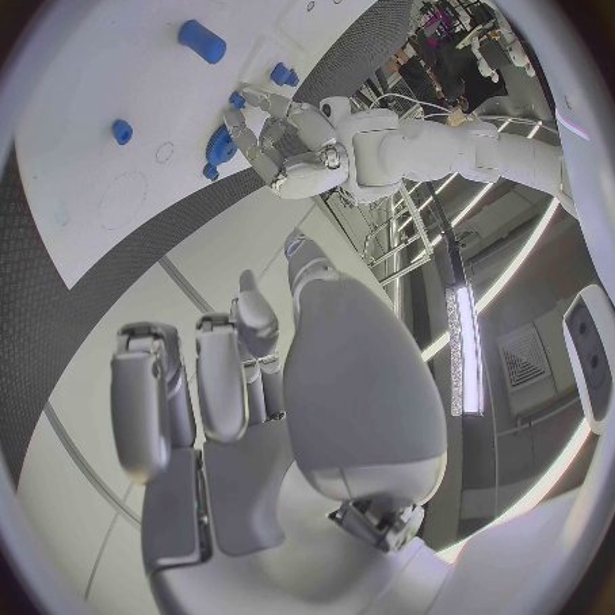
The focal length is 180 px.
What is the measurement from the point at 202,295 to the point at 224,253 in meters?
0.23

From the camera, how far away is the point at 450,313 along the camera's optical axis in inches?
21.74

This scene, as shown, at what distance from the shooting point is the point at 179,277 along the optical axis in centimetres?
74.6

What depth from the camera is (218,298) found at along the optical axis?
2.902 ft

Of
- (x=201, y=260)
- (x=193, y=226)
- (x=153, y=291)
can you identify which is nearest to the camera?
(x=193, y=226)

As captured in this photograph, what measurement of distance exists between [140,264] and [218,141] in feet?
0.68

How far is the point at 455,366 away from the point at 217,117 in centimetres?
78.5

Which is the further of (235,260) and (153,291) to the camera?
(235,260)

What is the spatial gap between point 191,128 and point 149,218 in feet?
0.38

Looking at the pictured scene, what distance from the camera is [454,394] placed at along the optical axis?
1.554ft

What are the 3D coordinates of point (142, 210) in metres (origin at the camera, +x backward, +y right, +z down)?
(-0.161, -0.208, -0.101)

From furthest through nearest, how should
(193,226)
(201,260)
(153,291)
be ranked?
(201,260), (153,291), (193,226)

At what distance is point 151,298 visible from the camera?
2.097ft

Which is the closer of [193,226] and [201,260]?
[193,226]

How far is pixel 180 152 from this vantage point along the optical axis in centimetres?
15.8

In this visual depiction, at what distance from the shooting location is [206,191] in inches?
11.19

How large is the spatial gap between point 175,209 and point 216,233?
2.435 feet

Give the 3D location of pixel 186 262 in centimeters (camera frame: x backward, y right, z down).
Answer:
(-77.4, -60.2, -18.4)

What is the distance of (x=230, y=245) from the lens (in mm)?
945

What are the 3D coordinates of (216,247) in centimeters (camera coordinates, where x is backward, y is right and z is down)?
(-89.0, -49.3, -26.4)

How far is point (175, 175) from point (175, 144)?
0.150 ft

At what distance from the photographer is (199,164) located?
20.9cm
